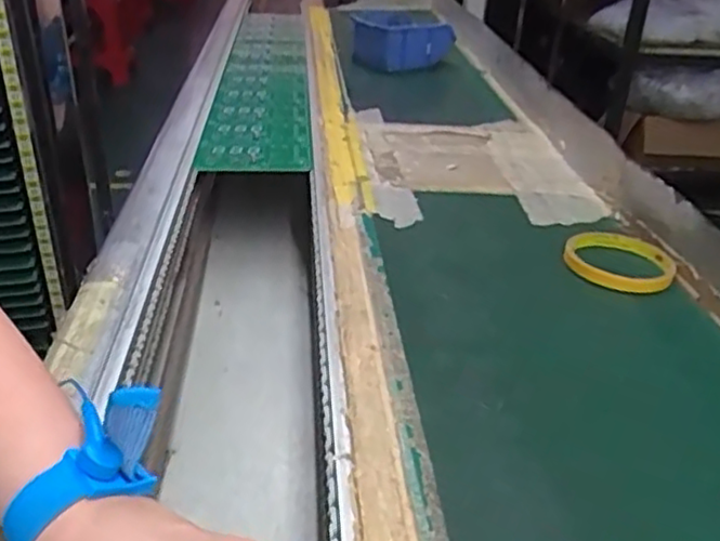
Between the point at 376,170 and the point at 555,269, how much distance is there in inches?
9.89

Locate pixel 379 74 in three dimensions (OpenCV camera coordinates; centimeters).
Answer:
(3.1, -31.7, 115.2)

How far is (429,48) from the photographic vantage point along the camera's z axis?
120.1 centimetres

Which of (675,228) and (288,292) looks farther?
(288,292)

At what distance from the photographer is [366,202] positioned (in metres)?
0.672

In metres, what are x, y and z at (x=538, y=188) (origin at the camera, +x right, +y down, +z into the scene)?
(0.188, -0.086, 0.756)

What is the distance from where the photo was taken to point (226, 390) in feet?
2.012

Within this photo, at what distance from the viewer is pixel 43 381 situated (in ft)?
1.068

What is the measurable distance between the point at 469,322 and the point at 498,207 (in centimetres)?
23.8

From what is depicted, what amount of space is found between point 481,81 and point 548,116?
0.278 meters

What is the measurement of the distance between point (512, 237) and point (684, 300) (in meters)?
0.154

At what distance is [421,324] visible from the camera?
49.1cm

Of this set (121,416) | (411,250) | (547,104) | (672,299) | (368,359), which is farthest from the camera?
(547,104)

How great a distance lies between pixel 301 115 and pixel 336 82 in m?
0.169

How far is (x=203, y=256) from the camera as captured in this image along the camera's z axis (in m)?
0.753

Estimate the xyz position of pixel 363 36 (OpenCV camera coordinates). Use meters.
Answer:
(0.005, -0.404, 1.230)

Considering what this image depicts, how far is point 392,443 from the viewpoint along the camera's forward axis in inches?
15.02

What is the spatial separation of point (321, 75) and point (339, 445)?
0.849m

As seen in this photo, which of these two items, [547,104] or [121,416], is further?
[547,104]

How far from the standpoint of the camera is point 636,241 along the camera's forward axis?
0.624 meters

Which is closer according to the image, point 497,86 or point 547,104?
point 547,104

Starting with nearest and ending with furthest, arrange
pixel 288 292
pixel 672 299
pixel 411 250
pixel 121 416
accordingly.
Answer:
pixel 121 416 → pixel 672 299 → pixel 411 250 → pixel 288 292

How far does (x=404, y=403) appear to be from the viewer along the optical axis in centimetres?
40.9
